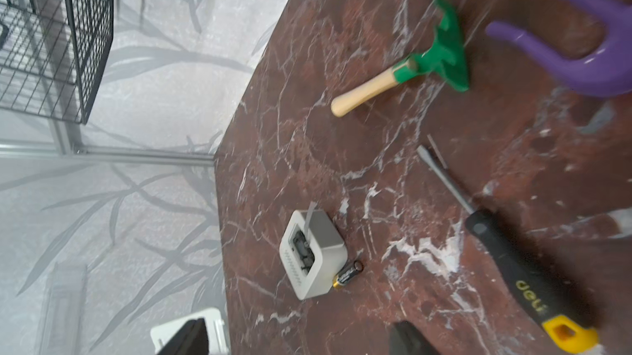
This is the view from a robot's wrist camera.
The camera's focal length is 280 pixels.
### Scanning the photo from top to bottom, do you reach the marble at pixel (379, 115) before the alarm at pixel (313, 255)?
yes

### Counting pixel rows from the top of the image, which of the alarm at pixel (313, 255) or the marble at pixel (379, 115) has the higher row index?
the alarm

